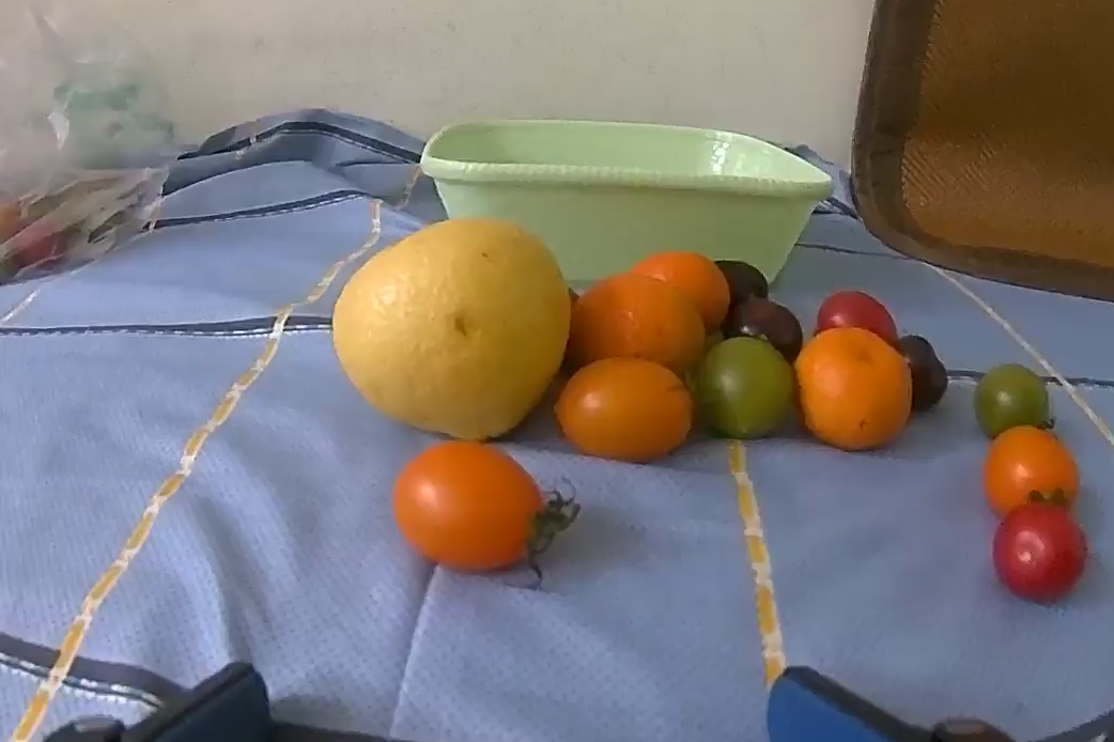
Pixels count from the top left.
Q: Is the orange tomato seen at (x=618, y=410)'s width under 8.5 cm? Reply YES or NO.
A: YES.
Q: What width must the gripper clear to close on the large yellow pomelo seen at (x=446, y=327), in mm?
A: 60 mm.
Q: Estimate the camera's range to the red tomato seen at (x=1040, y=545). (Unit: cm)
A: 16.2 cm.
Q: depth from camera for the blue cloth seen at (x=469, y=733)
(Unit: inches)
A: 5.7 in.
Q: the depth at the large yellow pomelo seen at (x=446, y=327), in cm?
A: 19.0 cm.
